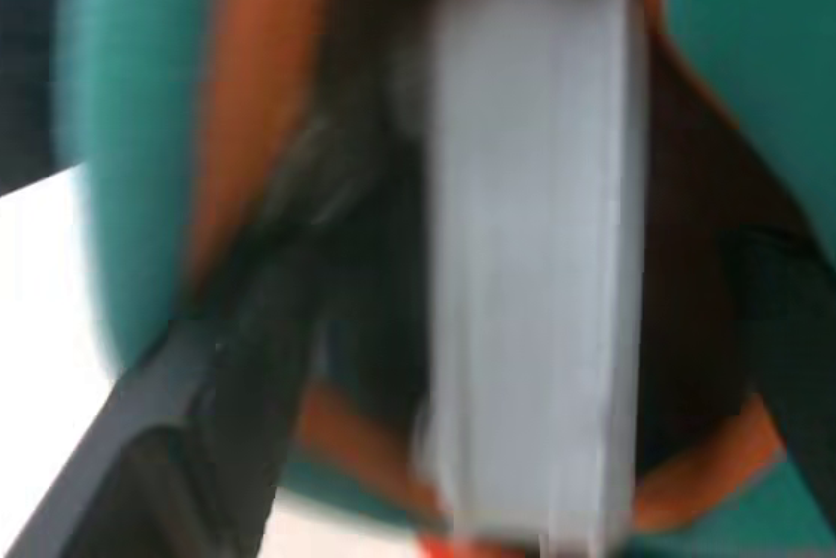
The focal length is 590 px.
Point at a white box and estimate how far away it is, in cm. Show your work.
Pixel: (527, 246)
Endpoints: (431, 256), (642, 258)
Apparent span = √((642 − 431)² + (258 − 256)²) = 211 px
True span ≈ 3.0 cm
Depth = focal length × true span / apparent span = 590 × 3.0 / 211 = 8.4 cm
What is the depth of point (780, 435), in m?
0.08
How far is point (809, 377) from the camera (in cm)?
7.1
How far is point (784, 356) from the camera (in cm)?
7.7
